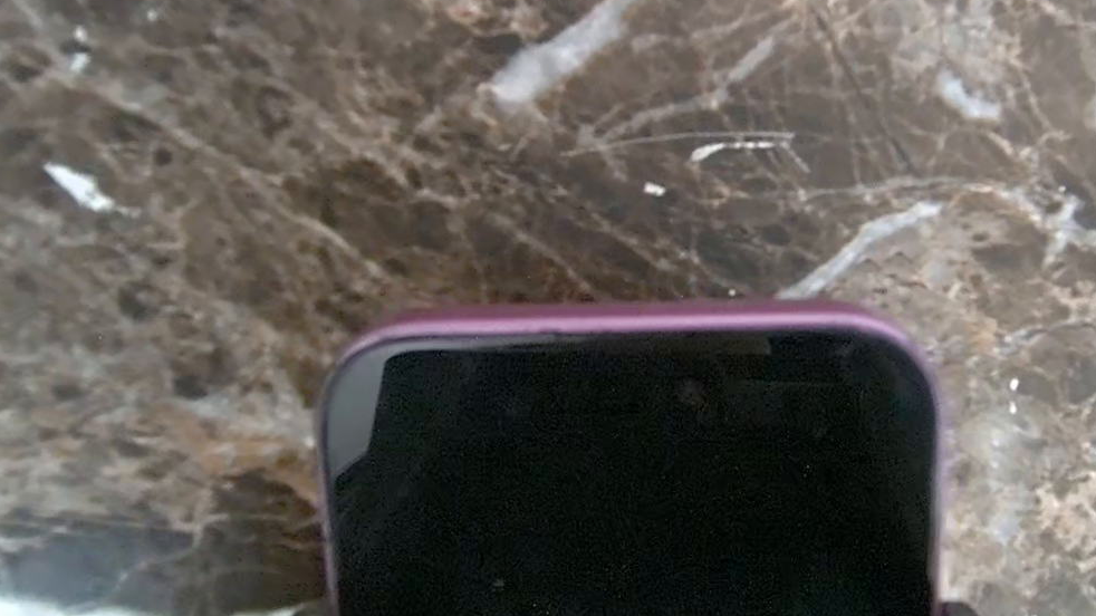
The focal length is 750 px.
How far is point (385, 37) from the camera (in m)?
0.099
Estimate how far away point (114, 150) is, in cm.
9.0
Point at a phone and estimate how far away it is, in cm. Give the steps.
Location: (634, 496)
Edges: (333, 598), (935, 598)
Size in the image = 935 - 333 = 602 px
Real size ≈ 7.1 cm
Distance = focal length · real size / size in the image = 750 · 7.1 / 602 = 8.8 cm
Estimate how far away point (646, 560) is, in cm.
8.8
